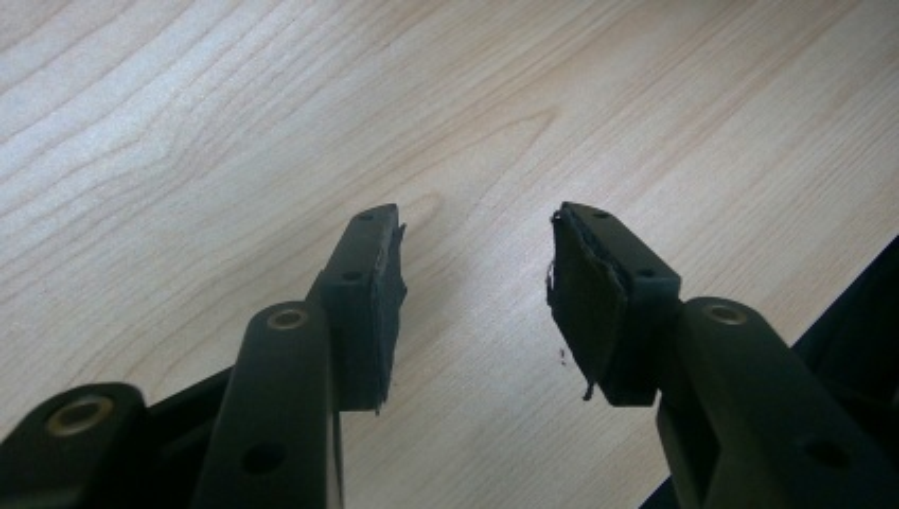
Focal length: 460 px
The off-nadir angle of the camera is 12 degrees.
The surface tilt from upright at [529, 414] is 90 degrees.
